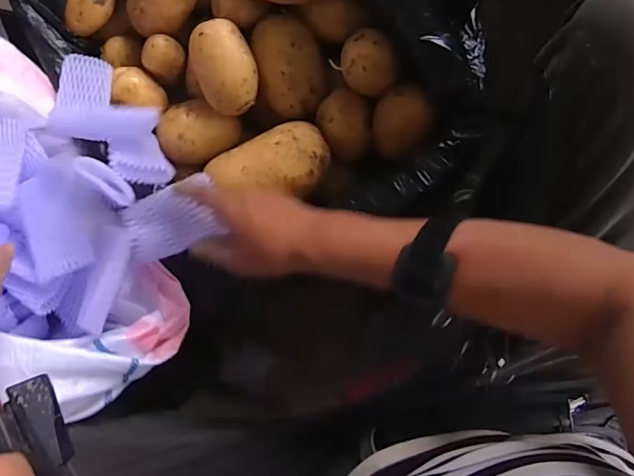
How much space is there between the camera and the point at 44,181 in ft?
1.42

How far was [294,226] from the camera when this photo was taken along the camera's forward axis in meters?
0.34

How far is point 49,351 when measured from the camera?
0.39 m

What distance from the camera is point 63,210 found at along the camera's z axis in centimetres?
43.1

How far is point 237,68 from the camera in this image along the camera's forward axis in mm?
461

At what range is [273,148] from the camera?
47.3 cm

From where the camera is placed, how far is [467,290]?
0.29 m

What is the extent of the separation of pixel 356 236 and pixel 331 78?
0.25 meters

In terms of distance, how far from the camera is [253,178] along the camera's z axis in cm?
47.2

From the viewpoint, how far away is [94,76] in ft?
1.55

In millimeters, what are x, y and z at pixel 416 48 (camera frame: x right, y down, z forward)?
(94, -164, 414)

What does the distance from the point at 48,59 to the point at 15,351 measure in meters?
0.33

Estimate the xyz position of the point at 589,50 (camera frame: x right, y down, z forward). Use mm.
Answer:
(206, -126, 304)

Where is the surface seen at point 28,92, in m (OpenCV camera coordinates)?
(-0.288, -0.145, 0.424)
